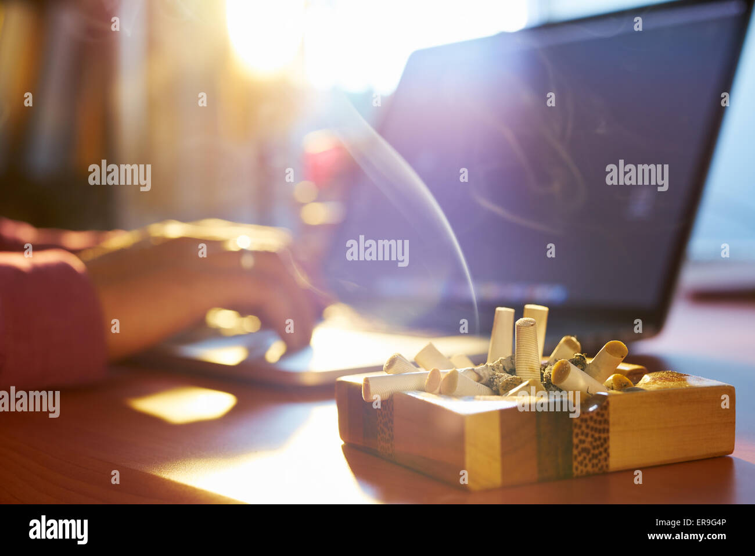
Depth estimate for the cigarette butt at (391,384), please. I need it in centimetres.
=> The camera is 37.6 centimetres from the cigarette butt at (391,384).
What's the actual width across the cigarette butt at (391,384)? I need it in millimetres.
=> Around 8 millimetres, I'd say.
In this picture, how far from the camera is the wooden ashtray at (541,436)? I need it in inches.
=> It's 13.6 inches away.
